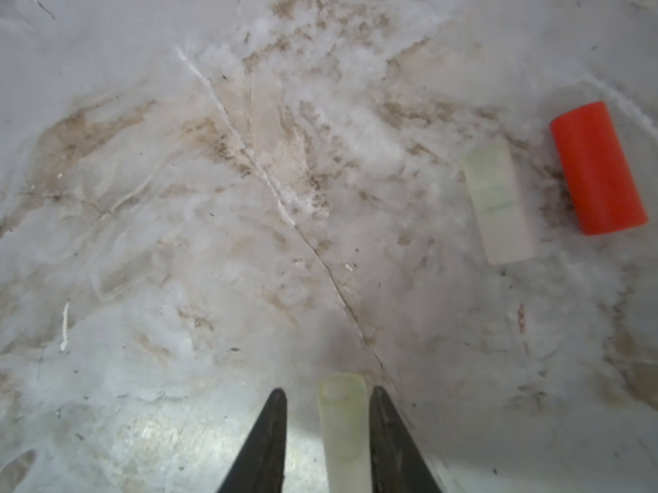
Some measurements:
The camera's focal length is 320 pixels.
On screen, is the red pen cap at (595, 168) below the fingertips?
no

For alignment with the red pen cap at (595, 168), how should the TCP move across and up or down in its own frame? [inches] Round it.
3 in right / 2 in up

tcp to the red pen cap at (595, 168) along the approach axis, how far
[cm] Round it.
approximately 3 cm

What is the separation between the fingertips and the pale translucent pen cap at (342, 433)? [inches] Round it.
approximately 1 in

